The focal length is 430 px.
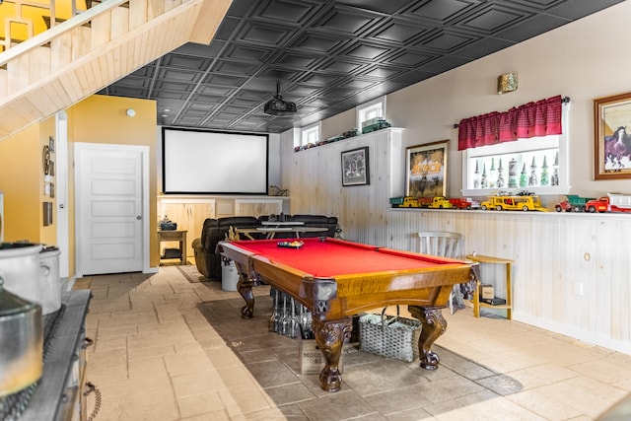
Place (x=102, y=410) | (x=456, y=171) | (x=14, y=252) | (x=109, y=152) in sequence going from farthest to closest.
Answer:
(x=109, y=152) → (x=456, y=171) → (x=102, y=410) → (x=14, y=252)

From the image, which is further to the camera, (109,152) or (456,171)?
(109,152)

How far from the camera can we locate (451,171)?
18.0 feet

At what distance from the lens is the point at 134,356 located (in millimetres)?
3297

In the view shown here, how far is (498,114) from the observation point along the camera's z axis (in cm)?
473

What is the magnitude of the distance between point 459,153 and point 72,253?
5.55m

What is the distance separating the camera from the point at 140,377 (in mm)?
2900

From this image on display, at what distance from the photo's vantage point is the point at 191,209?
9.55 meters

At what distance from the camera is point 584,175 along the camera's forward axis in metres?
3.95

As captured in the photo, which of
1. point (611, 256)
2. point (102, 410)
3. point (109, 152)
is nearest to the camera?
point (102, 410)

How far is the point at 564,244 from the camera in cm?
392

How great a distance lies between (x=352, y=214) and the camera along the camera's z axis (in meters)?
7.45

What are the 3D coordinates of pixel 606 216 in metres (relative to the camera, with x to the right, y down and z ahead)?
(2.38, 0.05, 3.52)

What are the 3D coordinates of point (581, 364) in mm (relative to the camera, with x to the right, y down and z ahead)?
(1957, 1133, 3172)

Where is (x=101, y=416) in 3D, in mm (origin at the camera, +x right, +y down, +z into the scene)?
(-1171, 1125, 2352)

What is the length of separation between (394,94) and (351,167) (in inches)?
56.5

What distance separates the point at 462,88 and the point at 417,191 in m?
1.49

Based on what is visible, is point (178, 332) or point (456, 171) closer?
point (178, 332)

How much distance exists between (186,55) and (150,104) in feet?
7.64

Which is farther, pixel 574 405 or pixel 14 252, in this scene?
pixel 574 405

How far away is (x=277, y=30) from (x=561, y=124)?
9.45ft

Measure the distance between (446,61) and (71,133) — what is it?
17.4 feet

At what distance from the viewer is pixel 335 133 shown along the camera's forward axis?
27.2ft
